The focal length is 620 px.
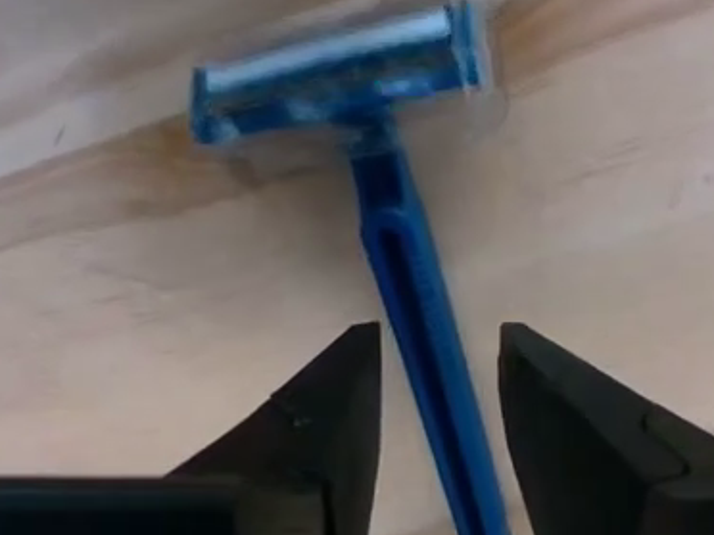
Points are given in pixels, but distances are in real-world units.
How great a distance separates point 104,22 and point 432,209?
58 mm

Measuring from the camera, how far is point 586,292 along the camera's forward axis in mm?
114

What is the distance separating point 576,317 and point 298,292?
0.053m

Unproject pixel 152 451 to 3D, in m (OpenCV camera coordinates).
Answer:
(-0.043, 0.039, 0.133)

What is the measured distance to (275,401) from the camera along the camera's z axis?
7.5 cm

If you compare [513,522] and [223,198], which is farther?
[513,522]

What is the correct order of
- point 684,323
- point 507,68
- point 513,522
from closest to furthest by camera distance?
point 507,68 < point 684,323 < point 513,522

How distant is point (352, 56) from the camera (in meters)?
0.081

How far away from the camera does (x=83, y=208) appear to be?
0.348 feet

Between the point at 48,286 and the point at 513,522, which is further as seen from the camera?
the point at 513,522

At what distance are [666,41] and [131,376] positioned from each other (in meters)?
0.112

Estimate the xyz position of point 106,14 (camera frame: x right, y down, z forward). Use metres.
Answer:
(-0.037, -0.037, 0.091)

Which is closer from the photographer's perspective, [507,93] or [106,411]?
[507,93]

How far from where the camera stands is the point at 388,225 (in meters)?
0.095

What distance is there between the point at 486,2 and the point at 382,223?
0.036 m

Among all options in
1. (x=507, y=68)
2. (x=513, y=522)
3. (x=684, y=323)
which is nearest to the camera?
(x=507, y=68)

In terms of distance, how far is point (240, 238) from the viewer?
0.357ft

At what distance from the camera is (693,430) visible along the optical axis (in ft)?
0.218

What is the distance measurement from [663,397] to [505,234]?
0.173 feet

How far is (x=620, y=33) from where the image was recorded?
0.092 metres

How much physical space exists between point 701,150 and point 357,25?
6.0cm

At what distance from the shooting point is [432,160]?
101 millimetres

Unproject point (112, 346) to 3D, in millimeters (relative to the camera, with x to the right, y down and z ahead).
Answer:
(-46, 15, 120)
